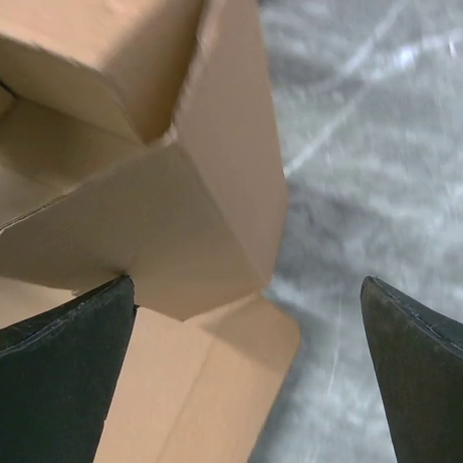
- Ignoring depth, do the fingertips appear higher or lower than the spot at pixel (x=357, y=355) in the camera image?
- In the camera image, the fingertips appear higher than the spot at pixel (x=357, y=355).
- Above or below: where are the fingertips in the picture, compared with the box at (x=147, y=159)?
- The fingertips appear below the box at (x=147, y=159) in the picture.
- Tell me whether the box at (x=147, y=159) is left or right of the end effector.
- Pretty sure it's left.
